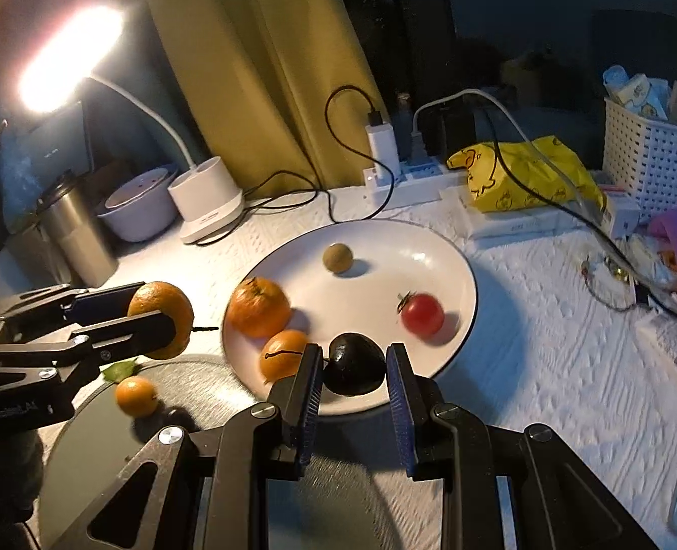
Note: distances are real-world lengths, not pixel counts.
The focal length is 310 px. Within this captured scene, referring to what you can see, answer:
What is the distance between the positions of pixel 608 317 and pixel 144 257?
1.750 ft

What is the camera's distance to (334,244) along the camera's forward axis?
25.5 cm

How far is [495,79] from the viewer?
1.063 feet

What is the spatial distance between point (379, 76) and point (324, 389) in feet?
1.222

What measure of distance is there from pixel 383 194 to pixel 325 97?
0.453 ft

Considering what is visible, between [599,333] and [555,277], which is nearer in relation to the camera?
[599,333]

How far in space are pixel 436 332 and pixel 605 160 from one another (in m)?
0.303

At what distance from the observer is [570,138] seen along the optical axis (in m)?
0.366

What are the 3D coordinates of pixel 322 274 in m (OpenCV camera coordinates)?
(-0.013, 0.000, 0.263)

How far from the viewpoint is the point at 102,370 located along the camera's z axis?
23.5cm

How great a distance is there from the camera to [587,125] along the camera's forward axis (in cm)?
34.3

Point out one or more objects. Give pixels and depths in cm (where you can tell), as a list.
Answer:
- yellow bag [523,178]: 21.6 cm
- steel tumbler [77,239]
- lit desk lamp [70,62]
- dark fruit [354,364]: 12.0 cm
- power strip [407,178]: 32.5 cm
- bowl [138,208]: 37.1 cm

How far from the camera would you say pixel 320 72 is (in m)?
0.297

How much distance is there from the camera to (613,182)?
0.746 feet

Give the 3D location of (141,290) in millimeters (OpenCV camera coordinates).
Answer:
(-106, 8, 142)

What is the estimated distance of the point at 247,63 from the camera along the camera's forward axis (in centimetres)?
28.4

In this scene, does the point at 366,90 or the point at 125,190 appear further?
the point at 125,190

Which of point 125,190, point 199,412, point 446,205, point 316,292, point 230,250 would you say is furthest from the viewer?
point 125,190
